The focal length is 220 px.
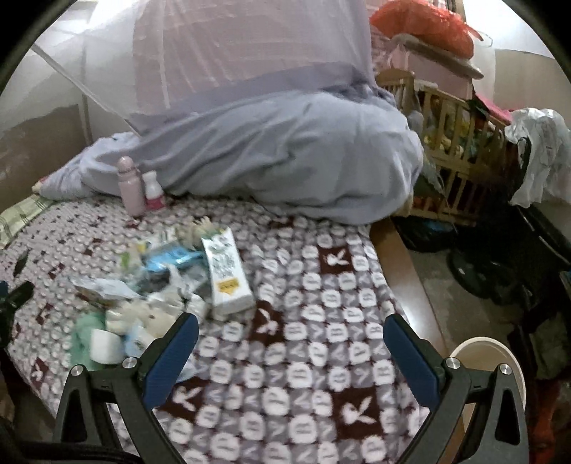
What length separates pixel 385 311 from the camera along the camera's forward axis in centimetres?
25.1

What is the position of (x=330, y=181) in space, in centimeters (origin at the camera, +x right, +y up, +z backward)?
(6.9, 11.6, -33.6)

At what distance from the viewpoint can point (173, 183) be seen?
0.469 metres

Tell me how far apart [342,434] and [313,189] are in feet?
1.118

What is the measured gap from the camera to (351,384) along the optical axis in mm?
189

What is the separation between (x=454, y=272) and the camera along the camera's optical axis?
2.955 feet

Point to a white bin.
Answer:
(485,361)

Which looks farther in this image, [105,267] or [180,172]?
[180,172]

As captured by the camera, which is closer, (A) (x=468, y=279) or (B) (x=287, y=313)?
(B) (x=287, y=313)

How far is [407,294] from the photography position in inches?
11.08

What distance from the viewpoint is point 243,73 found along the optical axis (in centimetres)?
41.3

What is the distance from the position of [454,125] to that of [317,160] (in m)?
0.832

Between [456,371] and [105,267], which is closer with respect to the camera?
[456,371]

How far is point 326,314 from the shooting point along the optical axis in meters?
0.259

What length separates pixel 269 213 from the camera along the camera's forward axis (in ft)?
1.460

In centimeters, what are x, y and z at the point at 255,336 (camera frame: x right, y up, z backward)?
(-3.6, -9.3, -23.3)

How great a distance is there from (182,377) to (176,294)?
4.22 inches

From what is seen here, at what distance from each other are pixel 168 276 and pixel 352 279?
29.2 centimetres
